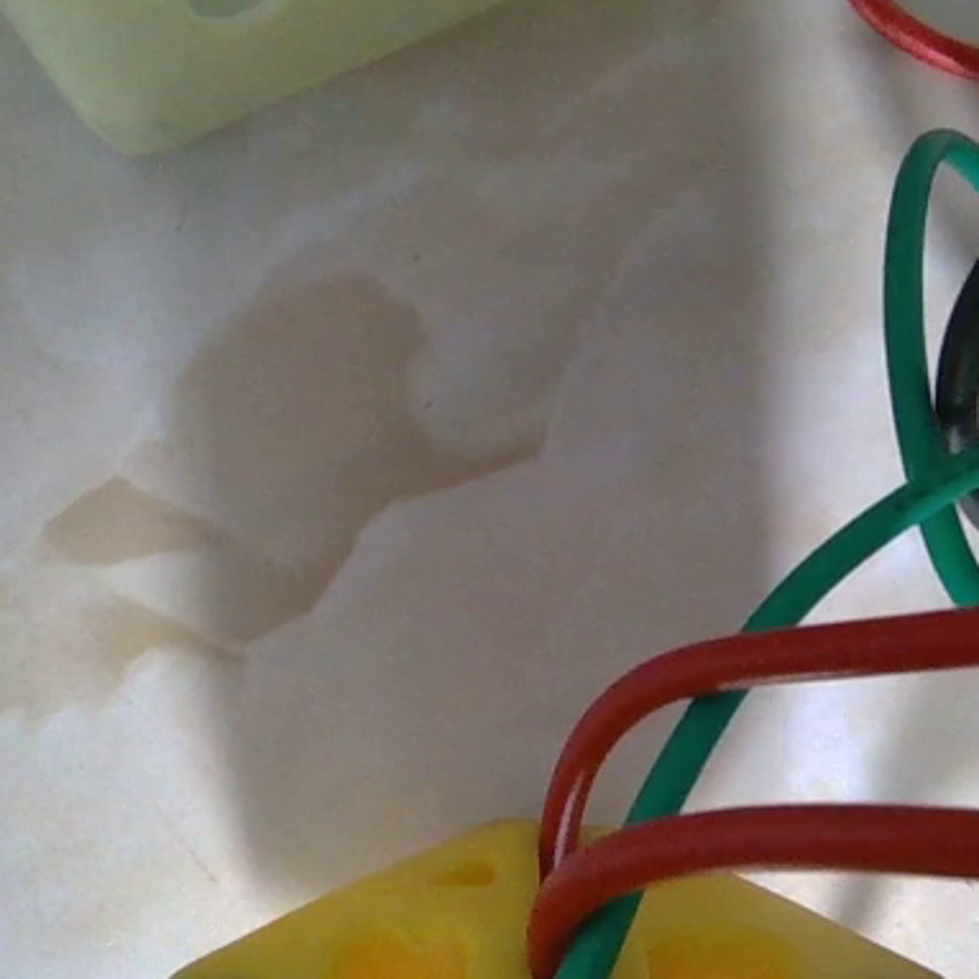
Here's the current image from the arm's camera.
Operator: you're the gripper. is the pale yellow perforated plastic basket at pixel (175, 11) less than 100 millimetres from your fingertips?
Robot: Yes.
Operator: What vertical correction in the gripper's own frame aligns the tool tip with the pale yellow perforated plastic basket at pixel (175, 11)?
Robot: Up by 73 millimetres.
